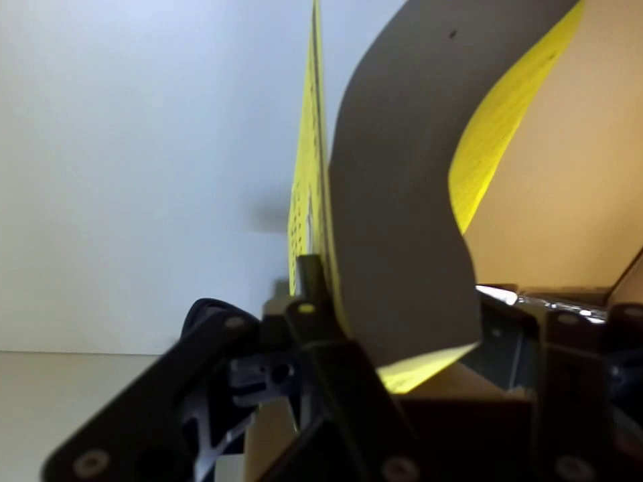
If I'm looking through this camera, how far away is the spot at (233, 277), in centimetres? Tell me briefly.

The spot at (233, 277) sits 228.7 cm from the camera.

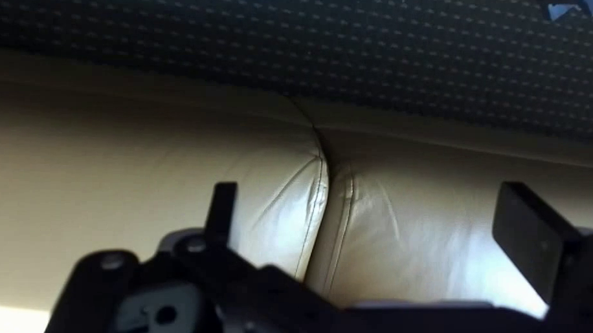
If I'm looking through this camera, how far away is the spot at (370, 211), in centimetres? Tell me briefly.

The spot at (370, 211) sits 51.4 cm from the camera.

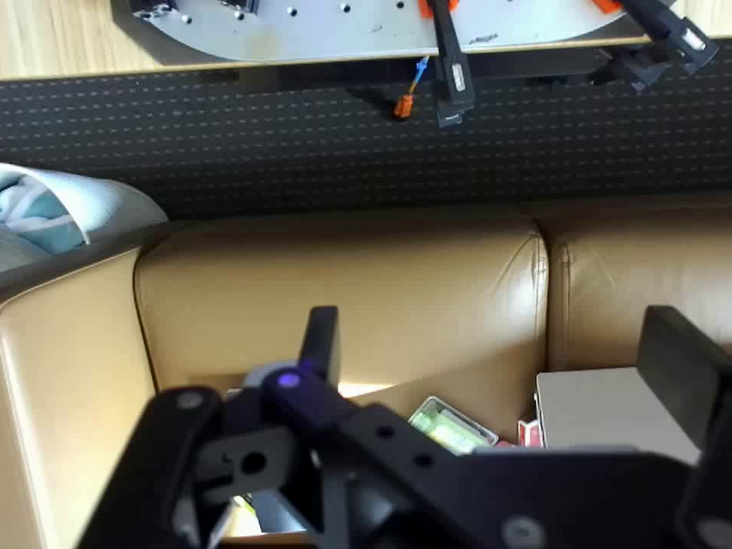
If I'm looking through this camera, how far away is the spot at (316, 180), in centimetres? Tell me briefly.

The spot at (316, 180) sits 115.4 cm from the camera.

